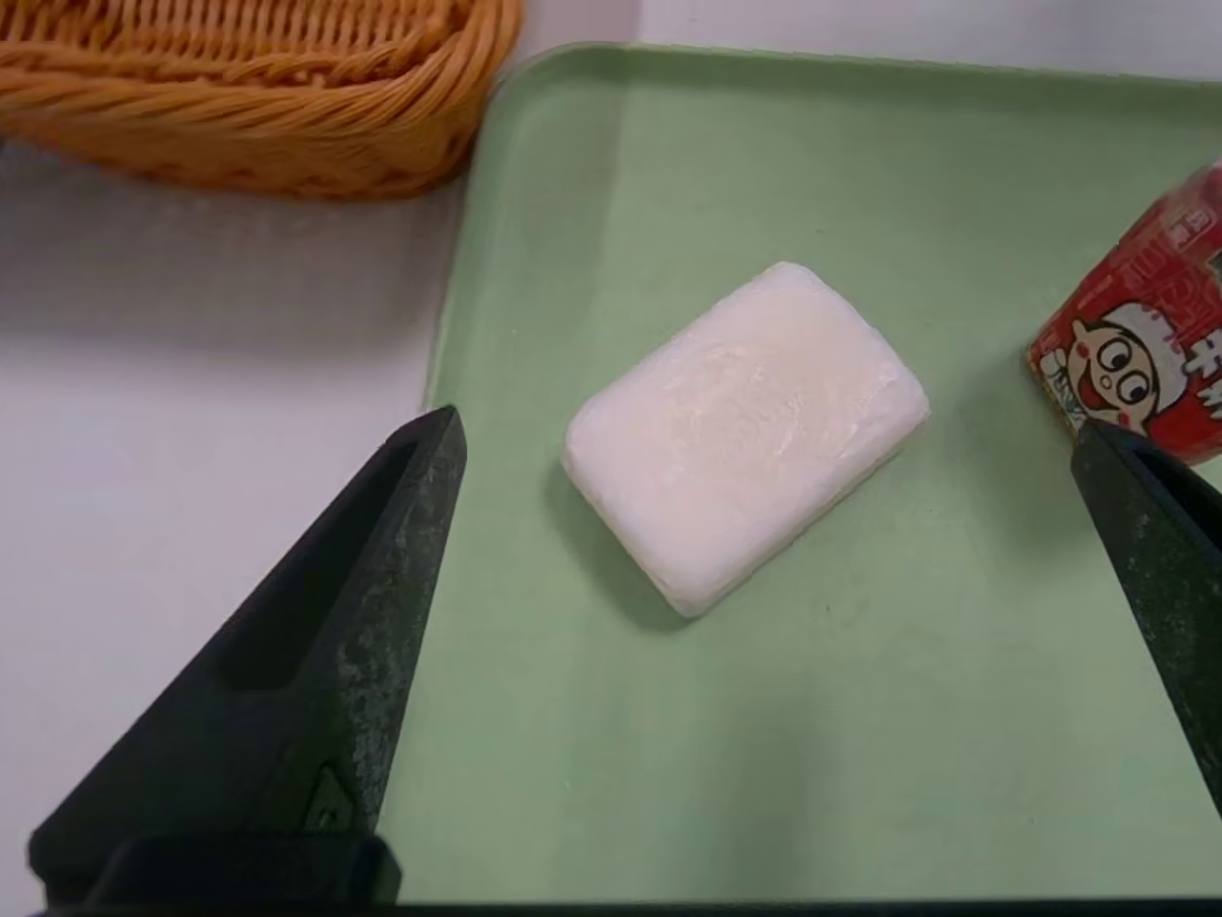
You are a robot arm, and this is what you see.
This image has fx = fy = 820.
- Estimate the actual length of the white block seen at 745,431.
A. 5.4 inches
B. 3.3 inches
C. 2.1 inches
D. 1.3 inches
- B
